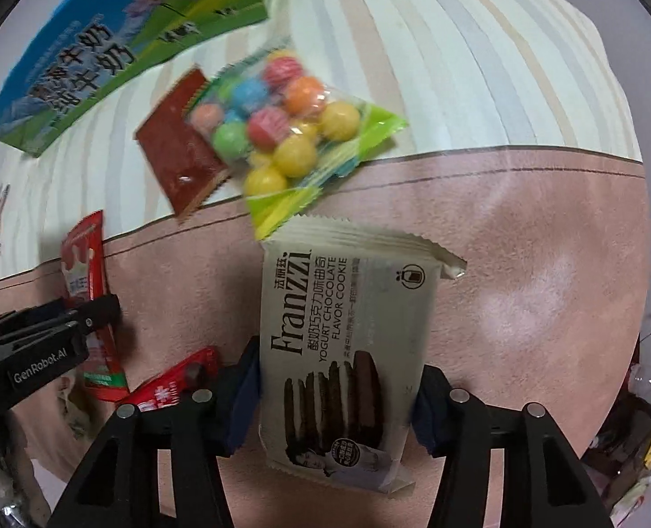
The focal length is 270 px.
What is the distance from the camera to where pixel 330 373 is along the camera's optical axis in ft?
0.276

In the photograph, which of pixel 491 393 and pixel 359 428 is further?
pixel 491 393

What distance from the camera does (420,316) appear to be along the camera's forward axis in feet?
0.255

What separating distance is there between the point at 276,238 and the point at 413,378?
0.064 metres

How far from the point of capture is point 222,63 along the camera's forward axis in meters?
0.129

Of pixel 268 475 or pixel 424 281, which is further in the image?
pixel 268 475

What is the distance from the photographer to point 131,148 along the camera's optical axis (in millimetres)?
138

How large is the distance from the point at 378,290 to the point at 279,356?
0.041 metres

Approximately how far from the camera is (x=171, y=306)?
135 millimetres

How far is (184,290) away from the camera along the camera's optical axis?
13.5 centimetres

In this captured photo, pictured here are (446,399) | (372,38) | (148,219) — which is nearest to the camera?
(446,399)

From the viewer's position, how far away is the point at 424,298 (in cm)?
7.7

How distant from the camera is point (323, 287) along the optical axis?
8.5 cm

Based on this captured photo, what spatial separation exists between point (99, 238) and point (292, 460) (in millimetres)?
173

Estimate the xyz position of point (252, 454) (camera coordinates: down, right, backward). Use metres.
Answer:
(0.115, -0.045, -0.133)

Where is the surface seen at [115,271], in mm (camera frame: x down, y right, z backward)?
(4, -137, -140)

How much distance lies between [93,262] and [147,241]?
48mm

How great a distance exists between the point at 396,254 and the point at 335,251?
0.061 ft

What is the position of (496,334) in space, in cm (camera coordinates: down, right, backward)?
(3.5, 8.6, -11.6)

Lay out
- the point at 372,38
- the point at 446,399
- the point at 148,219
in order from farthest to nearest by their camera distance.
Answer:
1. the point at 148,219
2. the point at 372,38
3. the point at 446,399

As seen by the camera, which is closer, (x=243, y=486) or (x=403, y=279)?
(x=403, y=279)

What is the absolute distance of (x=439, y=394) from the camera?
7.6 centimetres

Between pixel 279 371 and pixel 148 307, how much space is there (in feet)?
0.328
